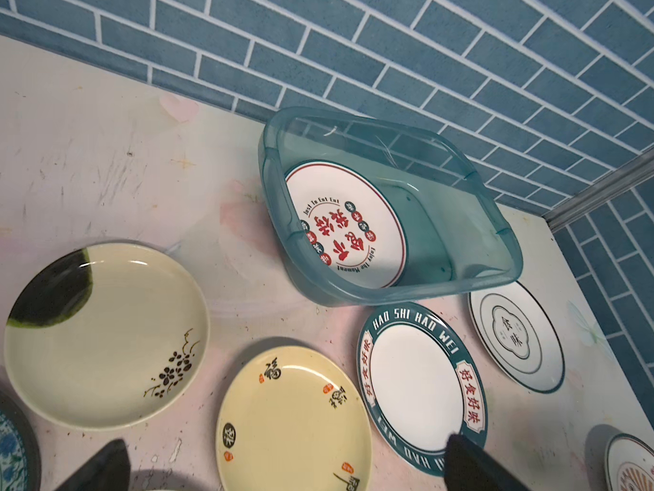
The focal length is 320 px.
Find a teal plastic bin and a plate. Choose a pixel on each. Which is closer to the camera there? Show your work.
Teal plastic bin: at (459, 252), depth ≈ 53.0 cm
Plate: at (108, 322), depth ≈ 28.4 cm
Depths: 28.4 < 53.0
Closer: plate
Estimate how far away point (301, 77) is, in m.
0.47
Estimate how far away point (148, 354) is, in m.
0.28
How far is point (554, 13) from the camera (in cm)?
41.6
